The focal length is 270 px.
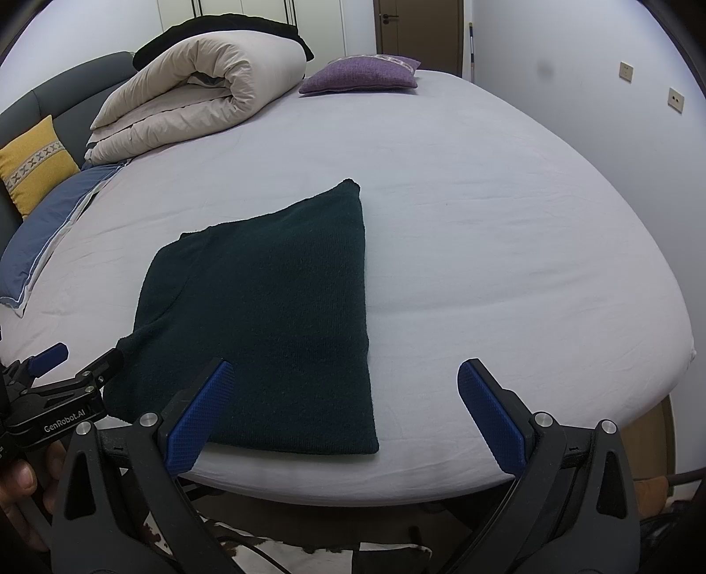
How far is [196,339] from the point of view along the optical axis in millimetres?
215

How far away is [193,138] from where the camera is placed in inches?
25.97

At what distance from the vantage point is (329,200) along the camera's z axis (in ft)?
1.00

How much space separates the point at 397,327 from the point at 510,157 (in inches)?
17.23

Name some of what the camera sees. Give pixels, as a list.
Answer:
- wall (596,88)

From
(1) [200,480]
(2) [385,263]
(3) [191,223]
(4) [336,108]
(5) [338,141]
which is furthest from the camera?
(4) [336,108]

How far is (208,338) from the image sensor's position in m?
0.21

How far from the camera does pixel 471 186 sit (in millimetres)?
354

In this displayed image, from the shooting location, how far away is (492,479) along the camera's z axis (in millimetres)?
135

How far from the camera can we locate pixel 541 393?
0.17 meters

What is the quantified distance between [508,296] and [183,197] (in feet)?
1.73

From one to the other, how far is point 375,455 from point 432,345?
0.10m

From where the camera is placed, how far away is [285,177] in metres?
0.41

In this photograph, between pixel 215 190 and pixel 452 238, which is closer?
pixel 452 238

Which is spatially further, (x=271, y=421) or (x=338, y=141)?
(x=338, y=141)

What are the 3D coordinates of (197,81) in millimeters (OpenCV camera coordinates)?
(-477, -662, 581)

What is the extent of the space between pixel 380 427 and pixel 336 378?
47 mm

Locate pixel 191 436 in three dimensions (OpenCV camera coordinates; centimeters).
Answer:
(-5.1, 4.8, 6.9)
